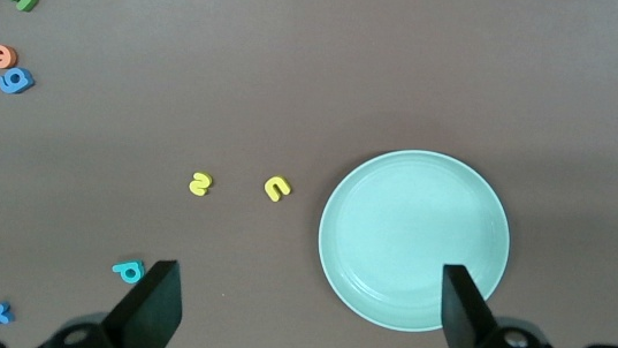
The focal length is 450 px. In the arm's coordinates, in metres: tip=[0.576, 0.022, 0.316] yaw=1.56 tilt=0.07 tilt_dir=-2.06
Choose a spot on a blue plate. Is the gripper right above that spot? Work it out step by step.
Blue plate: pixel (412, 212)
Going straight down, the gripper lands at: (351, 142)
Error right in the image: about 0.065 m
Error up in the image: about -0.076 m
Image right, in the arm's axes = (cos(yaw), sin(yaw)) = (cos(1.56), sin(1.56)) = (0.011, 1.000)
Image up, in the arm's axes = (-sin(yaw), cos(yaw)) = (-1.000, 0.011)
Move = error right * image right + error up * image up = 0.065 * (0.011, 1.000) + (-0.076) * (-1.000, 0.011) = (0.077, 0.064) m
Target = tip + move = (0.576, 0.022) + (0.077, 0.064) = (0.653, 0.086) m
Length of the move = sqrt(0.077^2 + 0.064^2) = 0.100 m
Lined up (within 0.02 m)? 0.100 >= 0.02, so no
